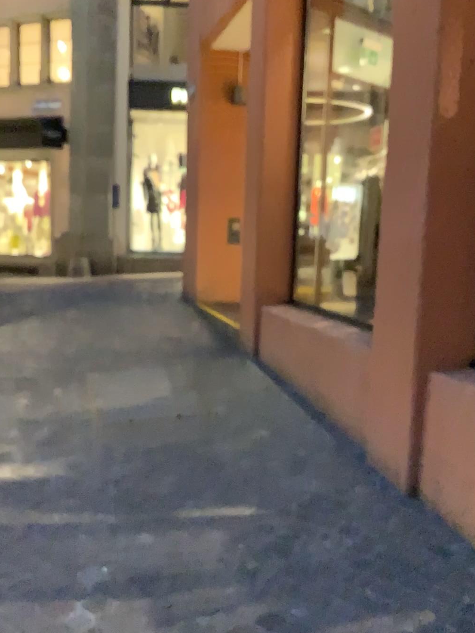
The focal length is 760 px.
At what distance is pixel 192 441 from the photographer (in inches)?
160

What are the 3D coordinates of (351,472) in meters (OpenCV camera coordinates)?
(0.55, 0.76, 3.67)

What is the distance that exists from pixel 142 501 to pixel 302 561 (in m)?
0.86

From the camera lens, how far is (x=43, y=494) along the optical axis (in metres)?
3.41

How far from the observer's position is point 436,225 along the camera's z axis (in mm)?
3326

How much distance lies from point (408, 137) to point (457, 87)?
31 centimetres

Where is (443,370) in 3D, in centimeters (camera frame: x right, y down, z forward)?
(89, 23, 332)

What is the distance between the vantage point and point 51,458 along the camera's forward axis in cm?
387

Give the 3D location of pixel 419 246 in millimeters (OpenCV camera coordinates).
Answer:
(793, -305, 3371)

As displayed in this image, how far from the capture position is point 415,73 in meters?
3.40

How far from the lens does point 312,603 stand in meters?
2.47

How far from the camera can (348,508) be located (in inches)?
127

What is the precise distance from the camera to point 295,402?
474cm

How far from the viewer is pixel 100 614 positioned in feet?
7.87
